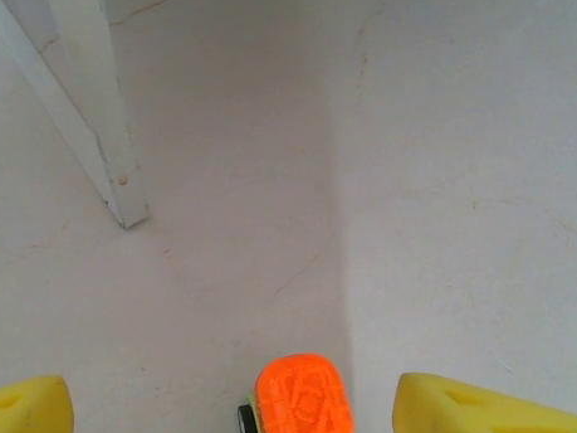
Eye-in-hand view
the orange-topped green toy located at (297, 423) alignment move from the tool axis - 2 centimetres to the right, 4 centimetres down.
